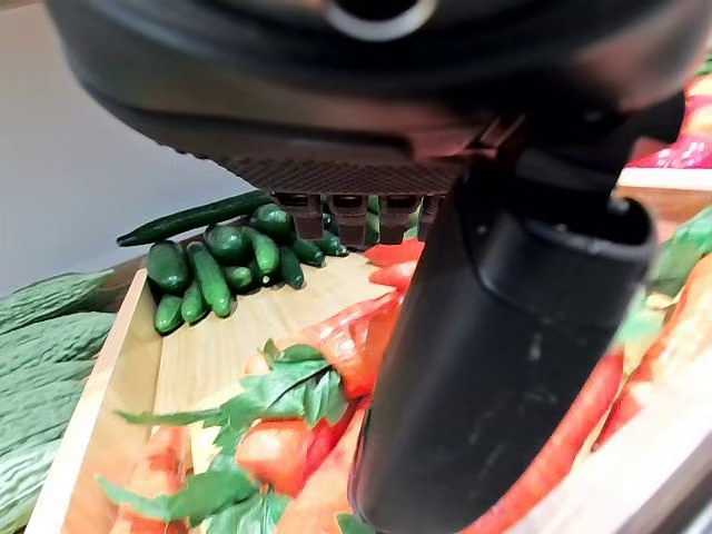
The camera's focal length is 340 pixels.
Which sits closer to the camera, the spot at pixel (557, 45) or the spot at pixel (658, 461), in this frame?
The spot at pixel (557, 45).
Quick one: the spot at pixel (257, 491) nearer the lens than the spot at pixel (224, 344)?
Yes.
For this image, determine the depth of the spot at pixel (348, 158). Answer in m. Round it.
Approximately 0.06 m.
